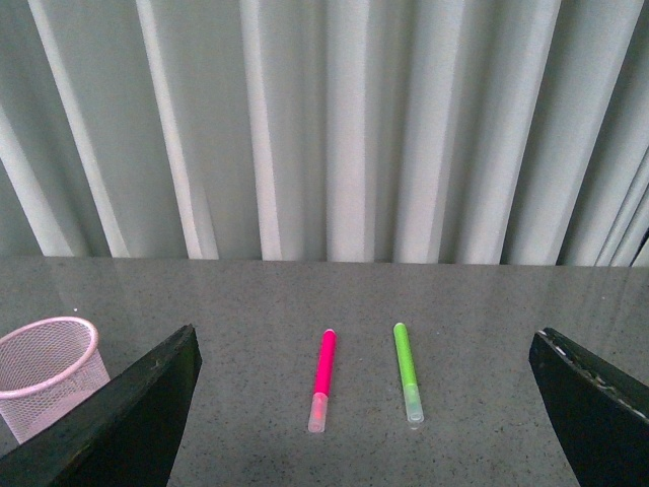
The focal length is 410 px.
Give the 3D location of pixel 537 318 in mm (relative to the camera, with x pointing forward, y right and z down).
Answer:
(527, 280, 92)

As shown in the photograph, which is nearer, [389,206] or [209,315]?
[209,315]

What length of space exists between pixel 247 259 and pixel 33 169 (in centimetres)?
34.5

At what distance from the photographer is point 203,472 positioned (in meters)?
0.347

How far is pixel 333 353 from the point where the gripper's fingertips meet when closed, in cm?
37.0

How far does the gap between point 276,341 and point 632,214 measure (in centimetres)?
54.0

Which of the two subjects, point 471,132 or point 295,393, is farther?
point 471,132

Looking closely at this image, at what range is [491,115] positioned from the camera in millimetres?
550

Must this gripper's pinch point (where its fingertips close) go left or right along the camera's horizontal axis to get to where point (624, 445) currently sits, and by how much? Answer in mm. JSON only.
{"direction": "right", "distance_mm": 45}

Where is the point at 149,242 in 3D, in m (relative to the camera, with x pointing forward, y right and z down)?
(0.686, -0.299, -0.009)

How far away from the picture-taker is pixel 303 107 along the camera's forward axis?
568 millimetres

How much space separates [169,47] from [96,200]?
265mm

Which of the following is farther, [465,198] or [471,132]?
[465,198]

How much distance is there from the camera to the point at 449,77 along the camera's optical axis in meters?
0.502

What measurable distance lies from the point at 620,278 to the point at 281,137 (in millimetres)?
543

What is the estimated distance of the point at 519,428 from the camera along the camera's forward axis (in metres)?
0.378

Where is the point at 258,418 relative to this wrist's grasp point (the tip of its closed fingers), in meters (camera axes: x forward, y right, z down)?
(0.293, -0.073, 0.144)

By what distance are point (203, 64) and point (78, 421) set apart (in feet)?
1.824

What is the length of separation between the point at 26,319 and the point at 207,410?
318 mm

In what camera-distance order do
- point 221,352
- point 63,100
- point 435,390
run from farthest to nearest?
point 63,100
point 221,352
point 435,390

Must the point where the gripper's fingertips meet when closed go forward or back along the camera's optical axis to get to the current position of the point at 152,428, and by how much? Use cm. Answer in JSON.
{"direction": "back", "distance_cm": 2.2}

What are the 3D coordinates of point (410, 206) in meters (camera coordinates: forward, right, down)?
(0.608, 0.128, -0.063)

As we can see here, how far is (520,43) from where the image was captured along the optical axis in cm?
48.4

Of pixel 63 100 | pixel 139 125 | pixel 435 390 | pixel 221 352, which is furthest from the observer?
pixel 139 125

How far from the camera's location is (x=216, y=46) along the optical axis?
53.1 centimetres

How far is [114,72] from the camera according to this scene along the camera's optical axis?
1.779 ft

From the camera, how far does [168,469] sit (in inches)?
3.42
